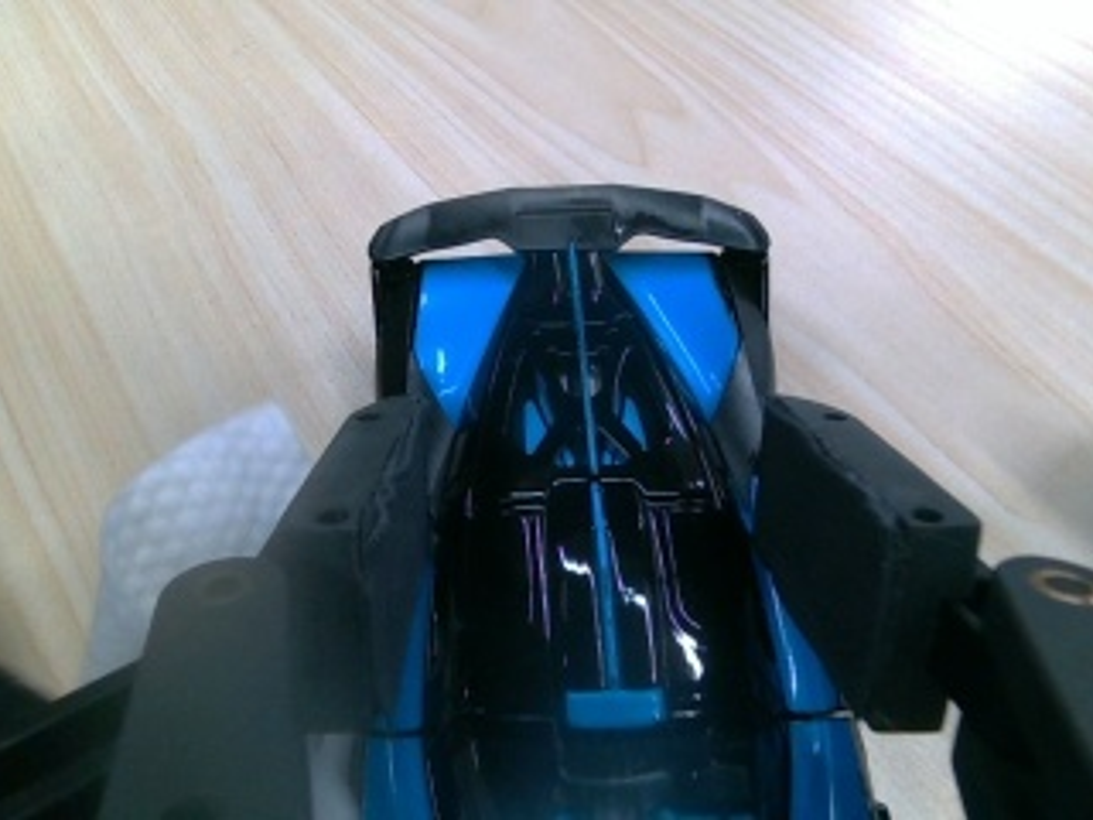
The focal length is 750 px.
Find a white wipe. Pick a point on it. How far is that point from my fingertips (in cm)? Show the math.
Where the fingertips would meet: at (587, 452), depth ≈ 11.2 cm
White wipe: at (196, 514), depth ≈ 12.4 cm
Forward = object depth - fingertip depth = 12.4 - 11.2 = 1.2 cm
Right of the fingertips ≈ -6.4 cm
Down from the fingertips ≈ 1.1 cm
Total distance = √(forward² + right² + down²) = √(1.2² + (-6.4)² + 1.1²) = 6.6 cm
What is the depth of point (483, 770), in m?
0.08
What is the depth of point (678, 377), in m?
0.10
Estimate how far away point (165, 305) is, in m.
0.16
